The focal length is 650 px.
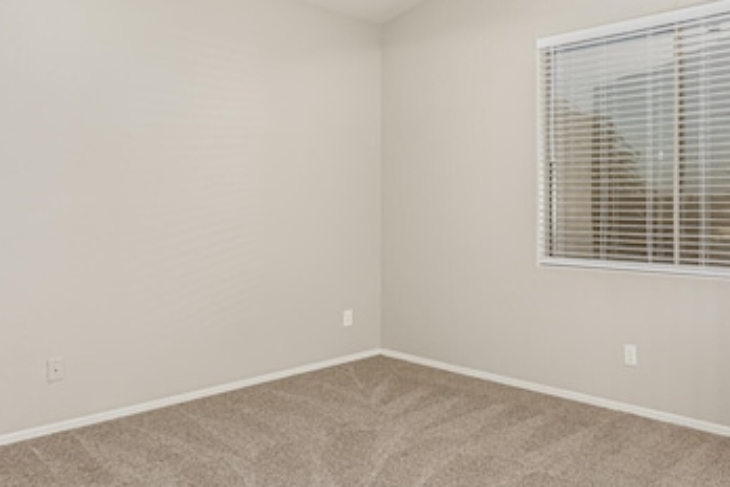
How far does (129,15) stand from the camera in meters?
3.80

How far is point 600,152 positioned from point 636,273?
2.51ft

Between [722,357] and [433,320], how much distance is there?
2065 millimetres

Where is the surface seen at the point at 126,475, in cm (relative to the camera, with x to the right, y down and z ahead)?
(-101, 100, 307)

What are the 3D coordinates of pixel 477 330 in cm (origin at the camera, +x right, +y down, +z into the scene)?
(79, 59, 444)

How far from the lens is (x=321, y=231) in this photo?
479 cm

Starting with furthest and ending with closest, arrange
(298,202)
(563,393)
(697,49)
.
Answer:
(298,202) > (563,393) > (697,49)

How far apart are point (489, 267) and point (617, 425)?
134cm

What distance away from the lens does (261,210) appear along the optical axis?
4443 millimetres

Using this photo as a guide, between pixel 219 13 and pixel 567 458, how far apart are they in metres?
3.29

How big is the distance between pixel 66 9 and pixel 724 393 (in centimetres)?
397

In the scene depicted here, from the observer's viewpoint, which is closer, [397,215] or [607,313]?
[607,313]

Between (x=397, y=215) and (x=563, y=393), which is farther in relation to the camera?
(x=397, y=215)

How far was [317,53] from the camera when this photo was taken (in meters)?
4.68

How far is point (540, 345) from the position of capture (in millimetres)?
4057

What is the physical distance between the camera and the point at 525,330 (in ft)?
13.6

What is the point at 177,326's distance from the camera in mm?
4099

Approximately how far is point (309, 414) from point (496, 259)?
5.04 ft

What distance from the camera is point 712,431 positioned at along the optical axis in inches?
127

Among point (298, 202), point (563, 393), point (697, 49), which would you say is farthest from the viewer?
point (298, 202)

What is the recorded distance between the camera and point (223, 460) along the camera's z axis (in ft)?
10.4

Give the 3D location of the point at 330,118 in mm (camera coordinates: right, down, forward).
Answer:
(-232, -922, 4778)

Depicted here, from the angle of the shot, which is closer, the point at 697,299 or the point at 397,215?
the point at 697,299
